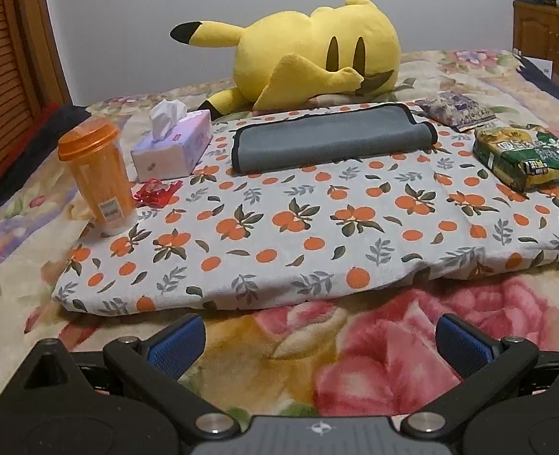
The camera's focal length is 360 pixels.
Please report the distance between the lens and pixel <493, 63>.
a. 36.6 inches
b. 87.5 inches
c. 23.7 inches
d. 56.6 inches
a.
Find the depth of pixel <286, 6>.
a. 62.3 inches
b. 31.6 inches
a.
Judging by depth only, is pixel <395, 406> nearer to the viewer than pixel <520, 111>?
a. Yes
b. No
a.
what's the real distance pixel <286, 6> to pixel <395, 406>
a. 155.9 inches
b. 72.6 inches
b.
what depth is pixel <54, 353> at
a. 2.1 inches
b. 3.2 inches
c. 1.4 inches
b.
